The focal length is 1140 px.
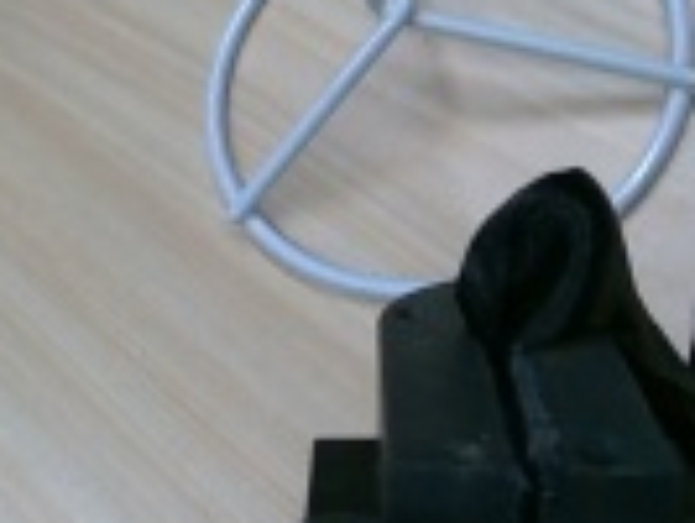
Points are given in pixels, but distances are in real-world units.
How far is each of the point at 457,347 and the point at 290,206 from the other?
0.705 feet

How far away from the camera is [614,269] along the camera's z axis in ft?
0.338

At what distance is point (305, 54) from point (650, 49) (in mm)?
98

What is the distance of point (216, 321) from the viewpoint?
1.007ft

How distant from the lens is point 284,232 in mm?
312

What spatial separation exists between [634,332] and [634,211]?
0.186m

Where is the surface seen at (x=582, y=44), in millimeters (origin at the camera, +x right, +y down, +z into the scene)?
(64, -58, 307)

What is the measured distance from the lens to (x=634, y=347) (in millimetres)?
101

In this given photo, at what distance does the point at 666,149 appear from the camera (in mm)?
284

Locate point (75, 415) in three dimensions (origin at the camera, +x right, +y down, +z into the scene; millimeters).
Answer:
(-73, 42, 309)

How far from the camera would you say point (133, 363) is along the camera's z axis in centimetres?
31.0

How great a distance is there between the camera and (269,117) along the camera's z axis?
32.9cm

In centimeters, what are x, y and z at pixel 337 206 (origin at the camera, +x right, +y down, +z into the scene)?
(-0.2, -1.5, 31.0)

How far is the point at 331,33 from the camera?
0.334 meters

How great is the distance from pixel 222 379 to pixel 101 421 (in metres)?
0.036

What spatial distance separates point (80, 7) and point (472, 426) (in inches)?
12.39

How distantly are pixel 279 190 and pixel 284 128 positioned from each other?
2.0cm

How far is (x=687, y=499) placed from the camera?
7.8cm
